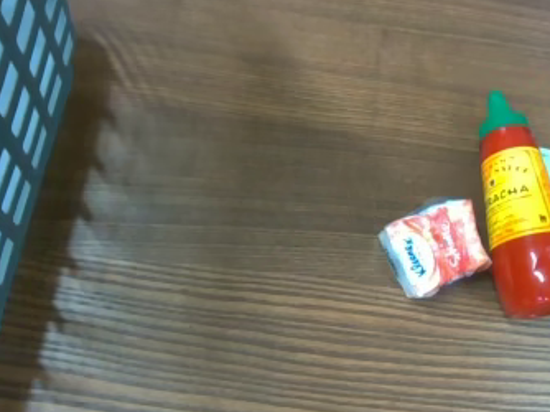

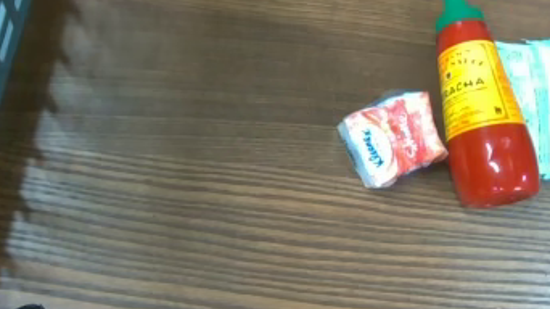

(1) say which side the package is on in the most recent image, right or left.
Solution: right
